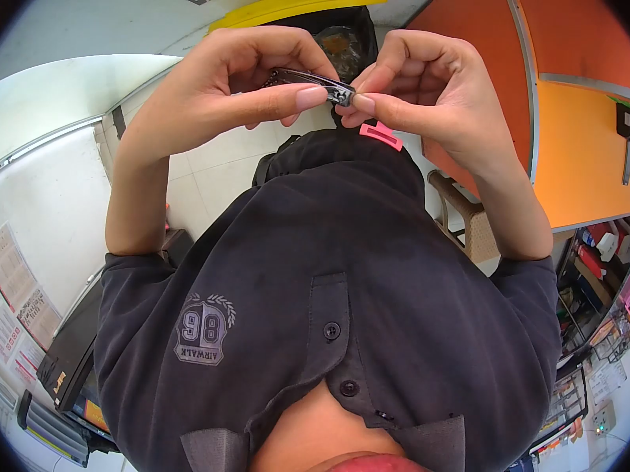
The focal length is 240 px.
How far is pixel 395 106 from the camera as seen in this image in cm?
10.1

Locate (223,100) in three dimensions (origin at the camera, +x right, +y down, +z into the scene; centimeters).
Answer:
(-4.3, -6.3, 9.4)

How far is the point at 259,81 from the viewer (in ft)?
0.406

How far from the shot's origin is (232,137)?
1.225 m

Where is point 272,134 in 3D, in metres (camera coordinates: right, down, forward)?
(-0.231, -0.557, 1.225)

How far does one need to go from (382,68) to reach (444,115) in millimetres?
41

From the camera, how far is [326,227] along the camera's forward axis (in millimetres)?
200

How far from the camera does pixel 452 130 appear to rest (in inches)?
3.97

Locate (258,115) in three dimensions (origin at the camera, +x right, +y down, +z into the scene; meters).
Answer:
(-0.026, -0.056, 0.100)

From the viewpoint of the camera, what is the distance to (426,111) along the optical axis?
10.0 cm

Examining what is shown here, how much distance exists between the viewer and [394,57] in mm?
96

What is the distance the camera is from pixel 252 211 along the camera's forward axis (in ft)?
0.734

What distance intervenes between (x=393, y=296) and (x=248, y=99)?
0.150m

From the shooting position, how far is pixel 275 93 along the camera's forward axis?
0.096 m
